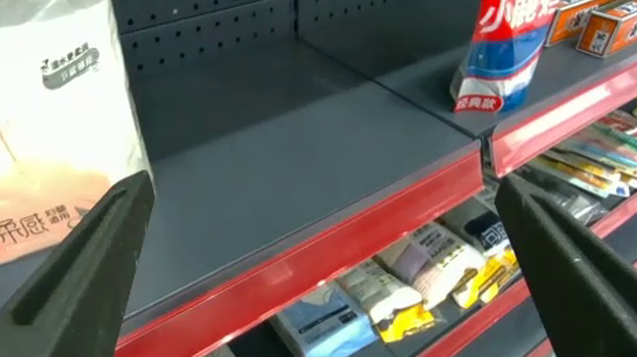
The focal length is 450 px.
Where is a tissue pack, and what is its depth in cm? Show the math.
Location: (323, 327)
Endpoints: (291, 349), (358, 306)
Span in the image = sqrt((358 - 291)^2 + (349 - 306)^2) = 80 px
Physical span ≈ 12.6 cm
Depth = focal length * physical span / span in the image = 450 * 12.6 / 80 = 70.9 cm
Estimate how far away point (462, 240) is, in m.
0.76
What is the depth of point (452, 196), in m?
0.40
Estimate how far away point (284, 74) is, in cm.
51.7
